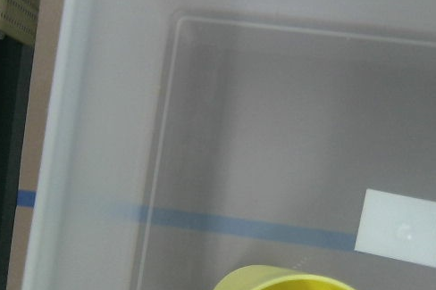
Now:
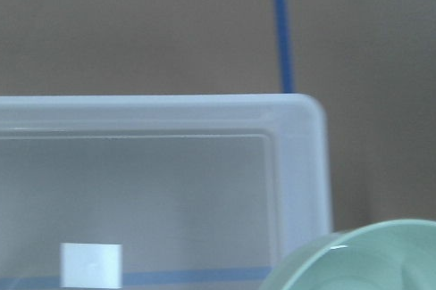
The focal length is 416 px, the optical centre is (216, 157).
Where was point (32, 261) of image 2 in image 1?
[320, 208]
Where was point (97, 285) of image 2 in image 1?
[406, 256]
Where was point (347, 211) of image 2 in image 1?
out of view
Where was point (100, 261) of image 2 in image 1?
[416, 223]
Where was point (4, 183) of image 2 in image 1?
[297, 98]
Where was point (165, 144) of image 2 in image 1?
out of view
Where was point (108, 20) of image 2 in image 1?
out of view
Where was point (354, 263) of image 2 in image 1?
out of view
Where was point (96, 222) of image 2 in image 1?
[417, 170]
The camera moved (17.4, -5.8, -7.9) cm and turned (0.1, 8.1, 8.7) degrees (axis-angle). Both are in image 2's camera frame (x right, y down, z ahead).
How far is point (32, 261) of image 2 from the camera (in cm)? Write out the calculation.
Same point in image 1: (320, 208)
Lens distortion: small
Corrected for the turn = (320, 208) rotated by (-0.1, -8.1, -8.7) degrees = (266, 196)
Disparity in x = 266 - 32 = 234 px
Pixels from centre = 266 - 216 = 50 px
Depth = (focal length · move right - pixels from centre · move ahead) / disparity = (416 · 17.4 - 50 · (-7.9)) / 234 = (7238.4 - (-395)) / 234 = 7633.4 / 234 = 32.6 cm
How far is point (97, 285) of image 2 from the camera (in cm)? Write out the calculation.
Same point in image 1: (406, 256)
Lens distortion: small
Corrected for the turn = (406, 256) rotated by (-0.1, -8.1, -8.7) degrees = (351, 227)
Disparity in x = 351 - 97 = 254 px
Pixels from centre = 351 - 216 = 135 px
Depth = (focal length · move right - pixels from centre · move ahead) / disparity = (416 · 17.4 - 135 · (-7.9)) / 254 = (7238.4 - (-1066.5)) / 254 = 8304.9 / 254 = 32.7 cm
